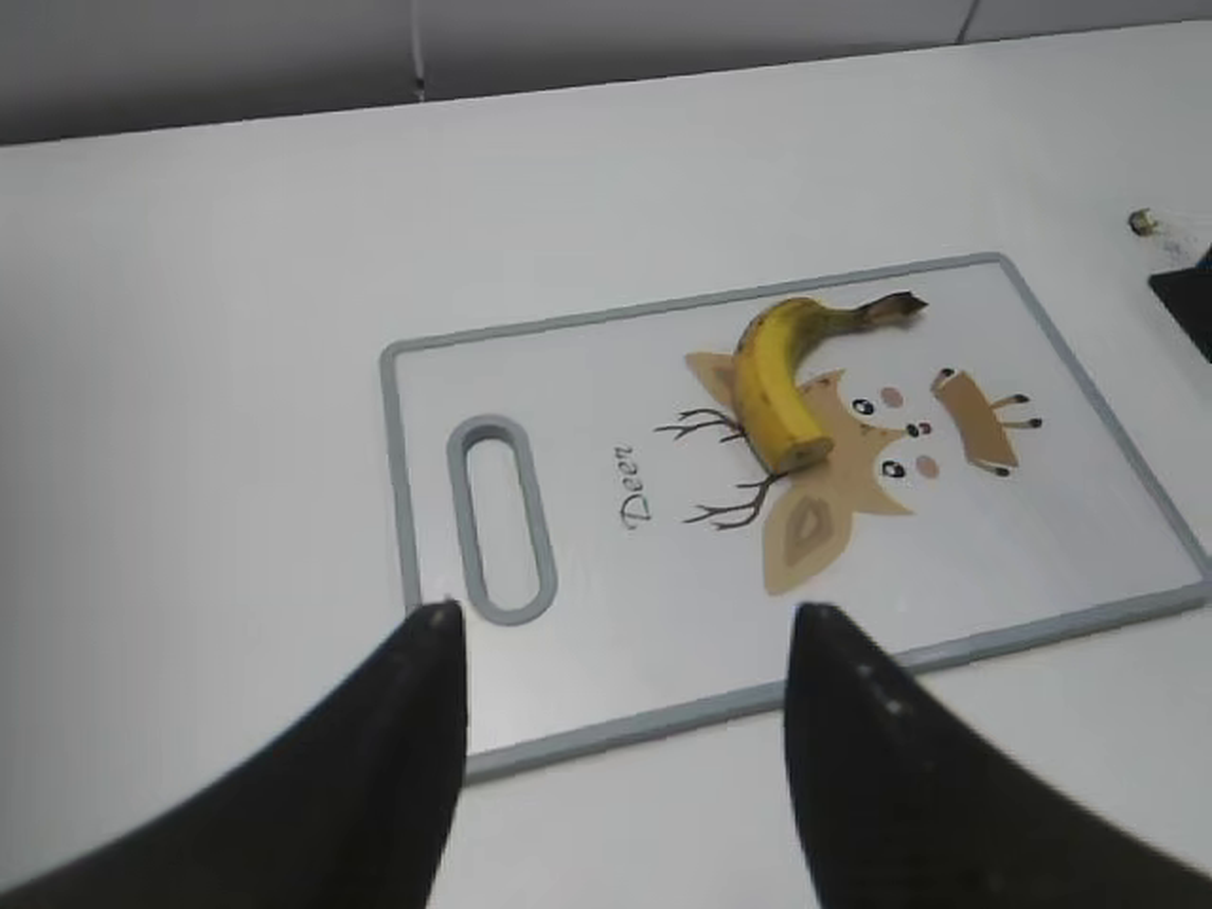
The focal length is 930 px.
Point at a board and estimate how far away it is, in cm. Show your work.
Pixel: (981, 516)
Opposite edges: (403, 570), (1102, 400)
Size in pixels = sqrt((1102 - 403)**2 + (570 - 400)**2) = 719 px
Actual size ~ 36.7 cm
Depth = focal length * actual size / size in pixels = 930 * 36.7 / 719 = 47.5 cm
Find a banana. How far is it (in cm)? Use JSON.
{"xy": [788, 440], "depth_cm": 43.6}
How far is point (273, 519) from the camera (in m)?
0.44
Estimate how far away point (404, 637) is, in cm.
10.4
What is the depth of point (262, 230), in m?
0.54
